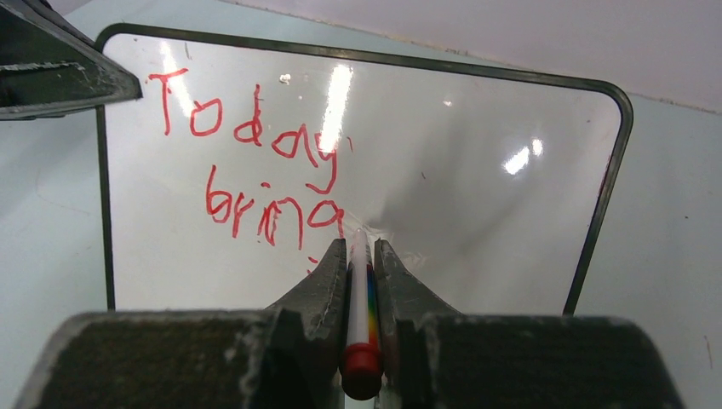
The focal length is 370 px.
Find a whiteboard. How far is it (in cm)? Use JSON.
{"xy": [287, 144], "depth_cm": 21.0}
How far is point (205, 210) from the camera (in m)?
0.225
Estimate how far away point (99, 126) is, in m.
0.222
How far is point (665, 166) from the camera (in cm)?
38.4
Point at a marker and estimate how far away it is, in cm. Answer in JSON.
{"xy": [362, 366], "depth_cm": 7.4}
